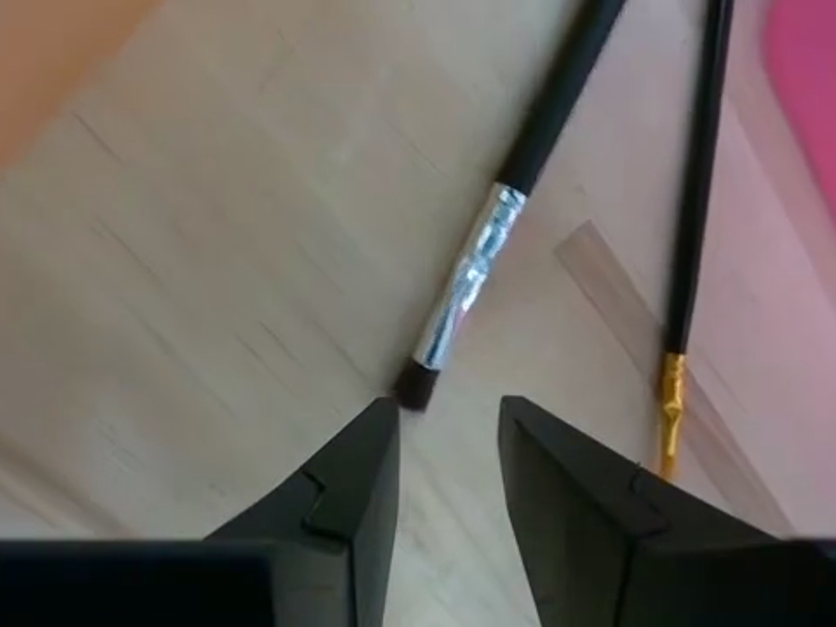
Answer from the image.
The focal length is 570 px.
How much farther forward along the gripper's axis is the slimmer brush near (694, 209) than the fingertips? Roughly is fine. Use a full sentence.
Along where the gripper points, the separation between its tips and the slimmer brush near (694, 209) is 4 cm.

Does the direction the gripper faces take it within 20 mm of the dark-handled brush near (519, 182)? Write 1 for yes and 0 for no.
0

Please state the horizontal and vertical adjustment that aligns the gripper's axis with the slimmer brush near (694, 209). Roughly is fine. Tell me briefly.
Shift 6 cm right and 3 cm up.

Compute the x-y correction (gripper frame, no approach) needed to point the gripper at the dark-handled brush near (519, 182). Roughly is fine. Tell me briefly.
Move 1 cm right and 4 cm up.

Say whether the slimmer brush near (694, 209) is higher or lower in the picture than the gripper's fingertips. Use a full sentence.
The slimmer brush near (694, 209) is higher in the picture.

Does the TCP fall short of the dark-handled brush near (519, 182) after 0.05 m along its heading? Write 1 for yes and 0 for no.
0

